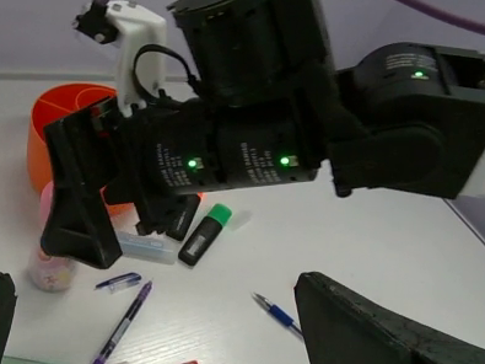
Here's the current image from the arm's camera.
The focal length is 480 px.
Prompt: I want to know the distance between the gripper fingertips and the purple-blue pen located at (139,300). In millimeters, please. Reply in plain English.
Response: Measured at the fingertips, my distance to the purple-blue pen located at (139,300) is 356 mm.

